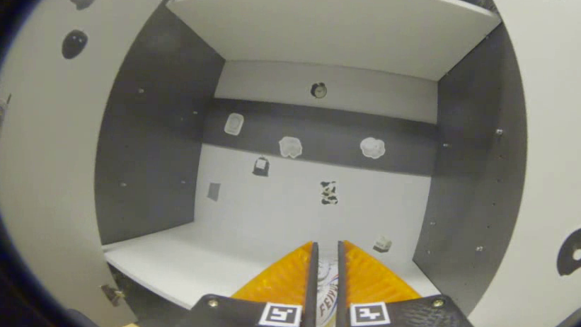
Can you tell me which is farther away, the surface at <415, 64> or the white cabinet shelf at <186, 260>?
The surface at <415, 64>.

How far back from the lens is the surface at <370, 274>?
Roughly 0.100 m.

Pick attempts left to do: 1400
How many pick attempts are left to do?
There are 1400 pick attempts left to do.

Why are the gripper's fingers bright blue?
They aren't blue; the gripper's fingers are orange.

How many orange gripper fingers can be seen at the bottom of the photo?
Two

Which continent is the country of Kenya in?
Africa

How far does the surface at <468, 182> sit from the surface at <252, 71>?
Roughly 0.491 m.

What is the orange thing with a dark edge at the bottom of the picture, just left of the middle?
It is one of the gripper's fingers.

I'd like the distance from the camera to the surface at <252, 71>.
Roughly 0.471 m.

